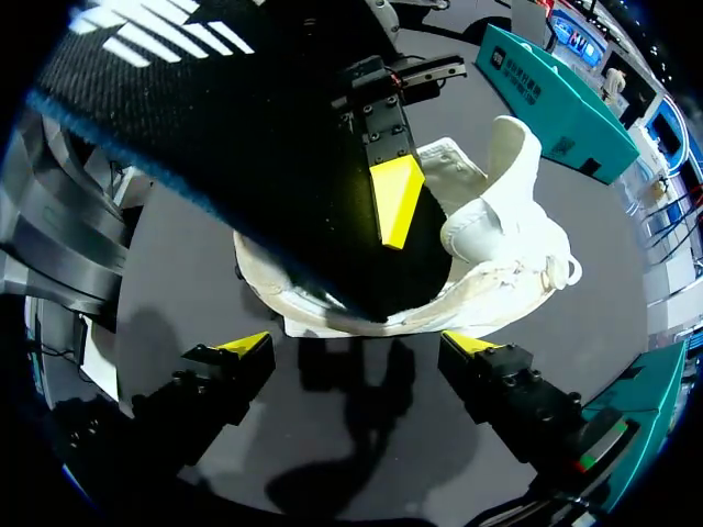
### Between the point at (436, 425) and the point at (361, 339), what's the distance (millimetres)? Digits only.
108

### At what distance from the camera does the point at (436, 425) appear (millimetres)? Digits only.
155

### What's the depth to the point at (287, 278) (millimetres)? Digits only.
103

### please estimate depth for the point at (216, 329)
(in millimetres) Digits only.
183

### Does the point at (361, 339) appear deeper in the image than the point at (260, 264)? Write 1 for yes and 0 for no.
1

